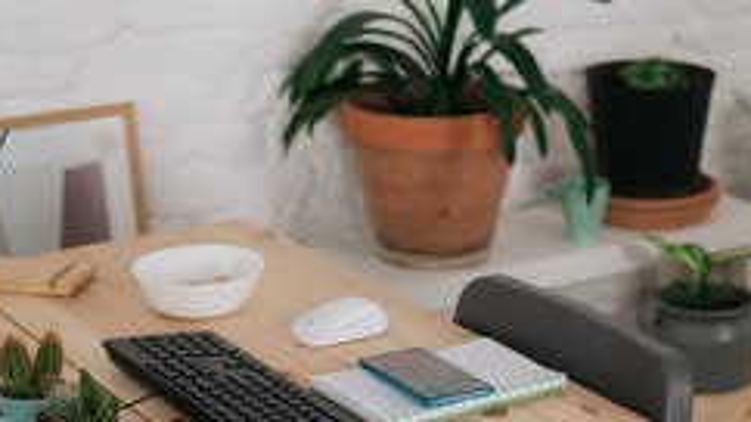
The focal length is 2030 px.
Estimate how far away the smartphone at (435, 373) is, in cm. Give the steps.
Edges: (361, 359), (493, 390)
True span across the line of sight ≈ 13.7 cm
Span in pixels = √((493 - 361)² + (390 - 359)²) = 136 px
Depth = focal length · true span / span in pixels = 2030 · 13.7 / 136 = 204.5 cm
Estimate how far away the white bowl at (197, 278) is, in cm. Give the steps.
Edges: (130, 270), (263, 270)
True span across the line of sight ≈ 15.3 cm
Span in pixels = 263 - 130 = 133 px
Depth = focal length · true span / span in pixels = 2030 · 15.3 / 133 = 233.5 cm
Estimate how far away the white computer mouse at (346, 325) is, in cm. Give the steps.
Edges: (291, 333), (386, 311)
True span across the line of sight ≈ 10.7 cm
Span in pixels = √((386 - 291)² + (333 - 311)²) = 98 px
Depth = focal length · true span / span in pixels = 2030 · 10.7 / 98 = 221.6 cm
